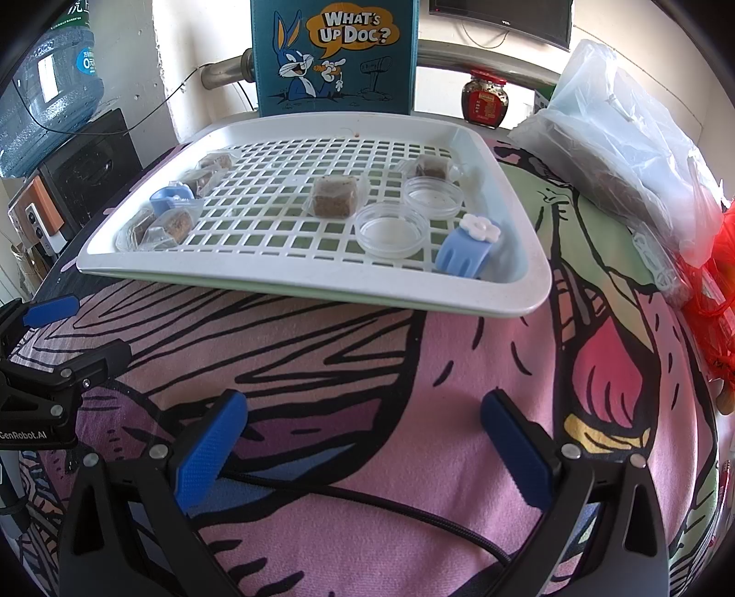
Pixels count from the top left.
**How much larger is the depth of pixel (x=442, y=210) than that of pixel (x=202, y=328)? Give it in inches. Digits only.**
1.4

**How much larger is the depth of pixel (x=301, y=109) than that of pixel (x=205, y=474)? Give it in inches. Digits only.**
11.9

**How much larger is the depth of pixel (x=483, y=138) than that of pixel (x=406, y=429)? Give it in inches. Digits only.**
7.7

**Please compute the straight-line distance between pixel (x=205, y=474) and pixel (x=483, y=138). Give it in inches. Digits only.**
16.6

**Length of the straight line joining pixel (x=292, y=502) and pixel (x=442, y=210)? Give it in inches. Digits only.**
7.1

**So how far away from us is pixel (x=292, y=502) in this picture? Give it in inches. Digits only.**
3.5

